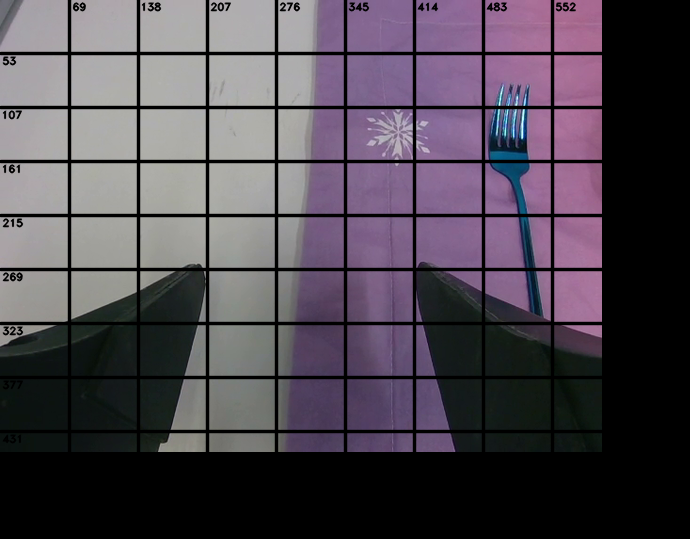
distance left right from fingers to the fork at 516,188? 4.9 inches to the right
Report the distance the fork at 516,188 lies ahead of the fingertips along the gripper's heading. approx. 3.0 inches
